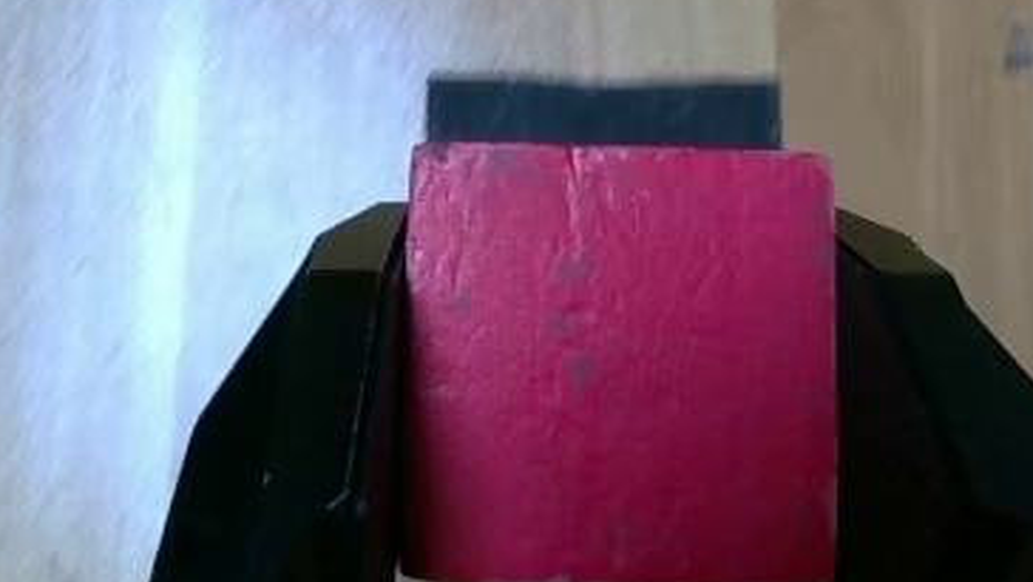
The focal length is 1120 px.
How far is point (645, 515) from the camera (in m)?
0.102
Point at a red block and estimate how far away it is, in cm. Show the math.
Pixel: (620, 421)
Edges: (411, 364), (831, 368)
Span in pixels = sqrt((831 - 411)**2 + (368 - 364)**2) = 420 px
Physical span ~ 3.9 cm
Distance from the camera = focal length * physical span / span in pixels = 1120 * 3.9 / 420 = 10.4 cm
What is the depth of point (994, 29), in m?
0.160
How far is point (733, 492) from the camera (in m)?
0.102
